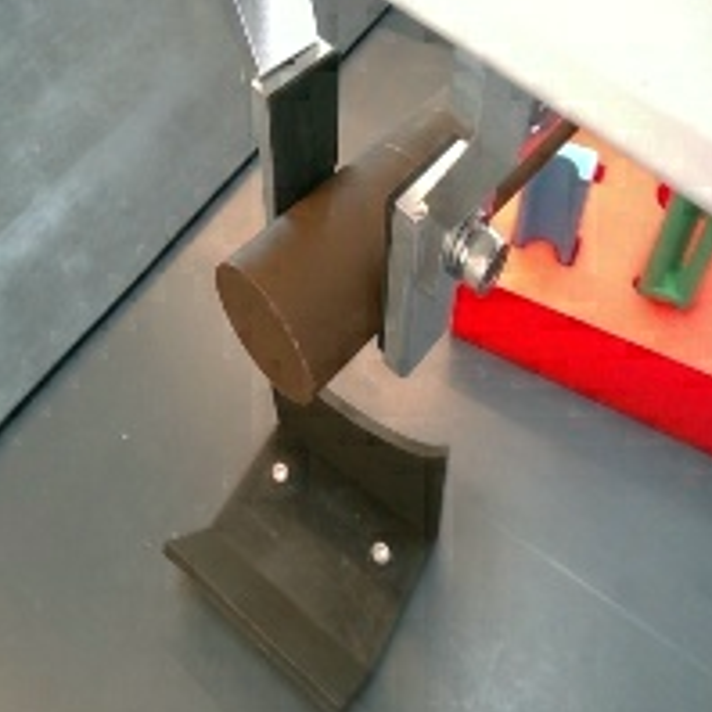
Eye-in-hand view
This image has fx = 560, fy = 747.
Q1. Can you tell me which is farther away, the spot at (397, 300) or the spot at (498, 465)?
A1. The spot at (498, 465), it's more distant.

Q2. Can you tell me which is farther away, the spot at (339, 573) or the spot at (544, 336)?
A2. The spot at (544, 336), it's more distant.

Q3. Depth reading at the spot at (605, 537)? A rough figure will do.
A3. Somewhere near 34 centimetres.

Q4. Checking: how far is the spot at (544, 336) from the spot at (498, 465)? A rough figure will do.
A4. That's roughly 7 centimetres.

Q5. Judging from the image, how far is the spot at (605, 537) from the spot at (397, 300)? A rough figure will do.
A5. I get 27 centimetres.

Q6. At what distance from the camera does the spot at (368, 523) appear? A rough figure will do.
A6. Its depth is about 34 centimetres.

